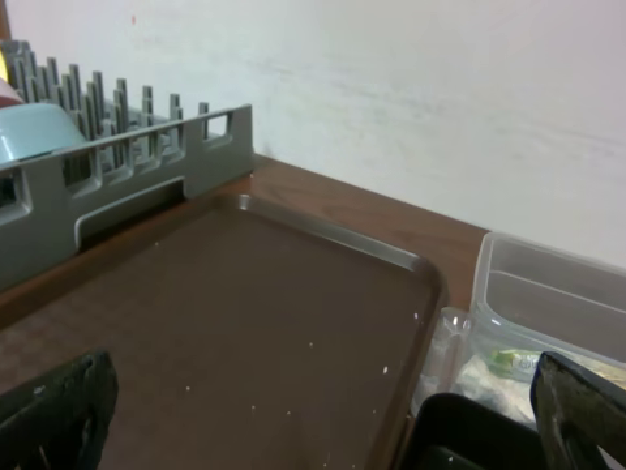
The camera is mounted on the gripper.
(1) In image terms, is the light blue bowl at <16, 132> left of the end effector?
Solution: yes
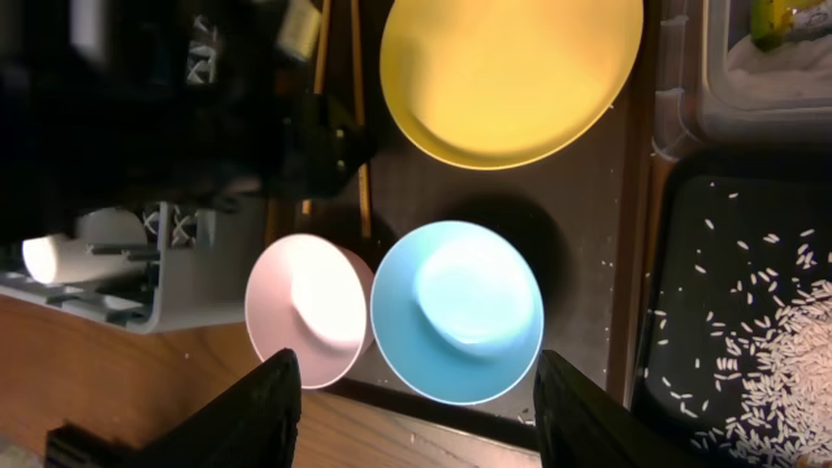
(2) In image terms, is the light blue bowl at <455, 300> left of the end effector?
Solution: no
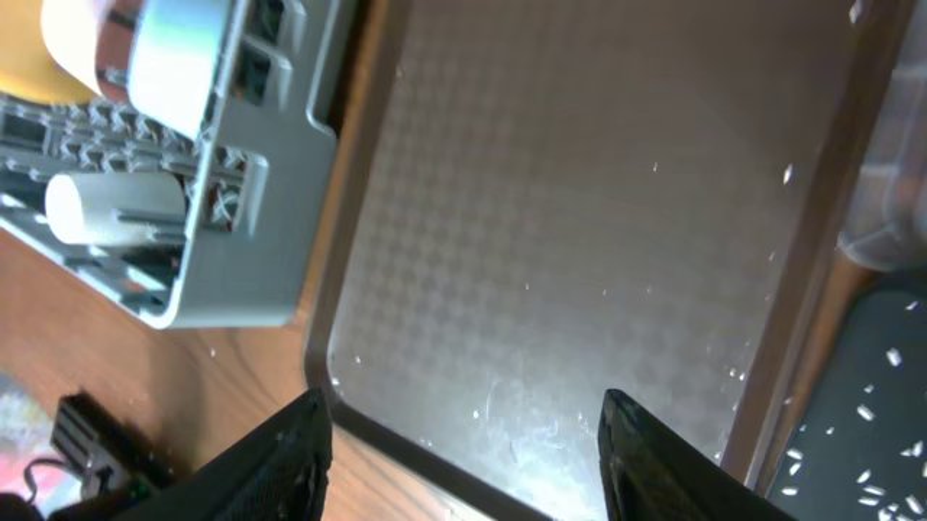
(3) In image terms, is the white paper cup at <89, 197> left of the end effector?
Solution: yes
